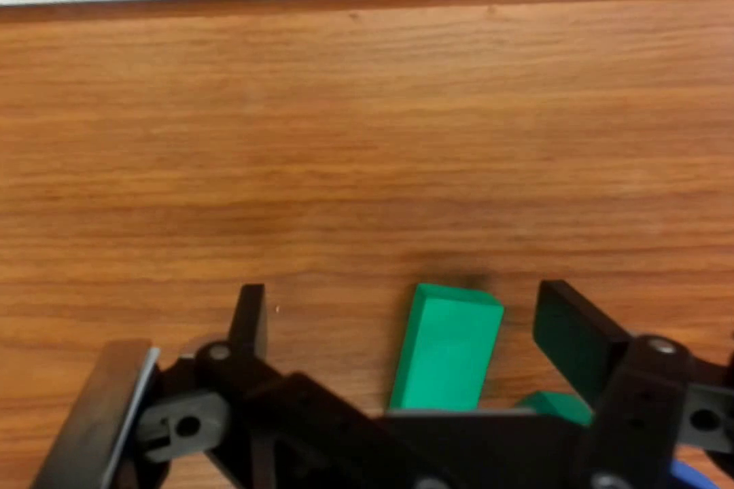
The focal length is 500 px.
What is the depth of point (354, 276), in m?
0.184
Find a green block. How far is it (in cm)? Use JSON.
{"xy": [456, 314], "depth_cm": 17.2}
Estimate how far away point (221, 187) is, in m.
0.173
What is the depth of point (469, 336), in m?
0.174
